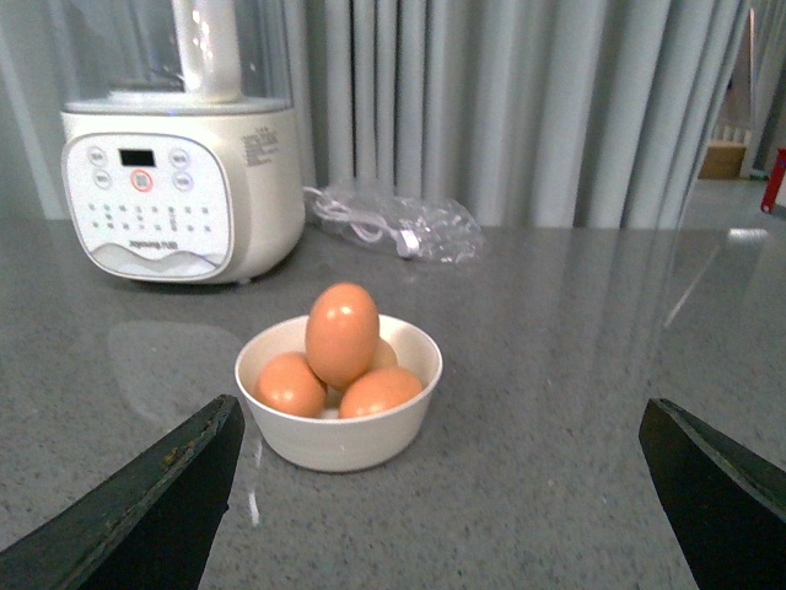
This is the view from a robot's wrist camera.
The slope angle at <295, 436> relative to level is 74 deg.
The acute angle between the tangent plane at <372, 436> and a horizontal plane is 74 deg.
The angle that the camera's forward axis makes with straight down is 66 deg.
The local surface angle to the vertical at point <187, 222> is 1 deg.
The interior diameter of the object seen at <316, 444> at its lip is 112 mm.
